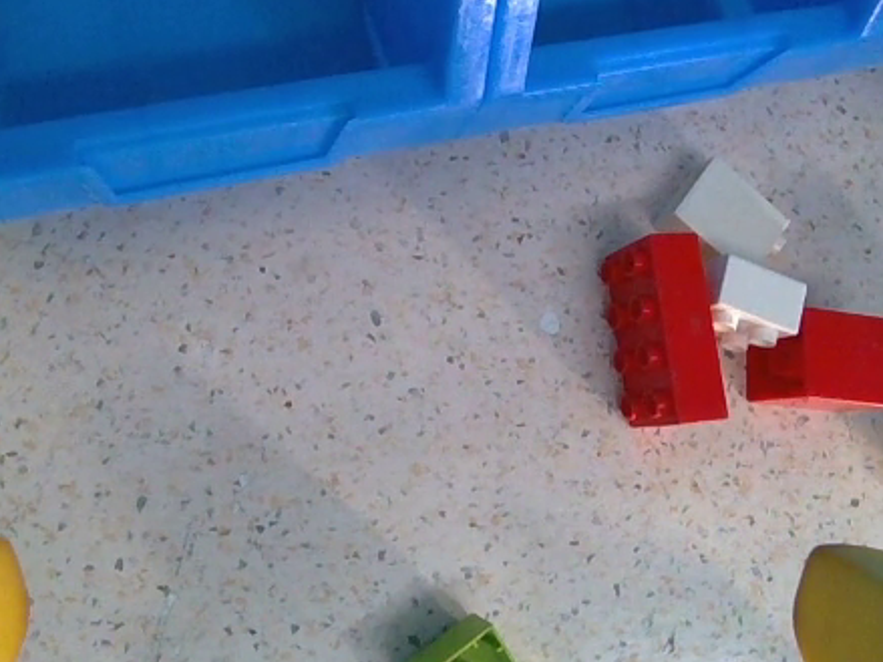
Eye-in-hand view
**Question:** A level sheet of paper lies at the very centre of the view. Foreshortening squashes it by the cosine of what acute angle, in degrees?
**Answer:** 18

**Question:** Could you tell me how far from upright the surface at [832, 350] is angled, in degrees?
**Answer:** 89

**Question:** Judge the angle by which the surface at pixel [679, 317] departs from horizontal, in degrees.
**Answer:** 3

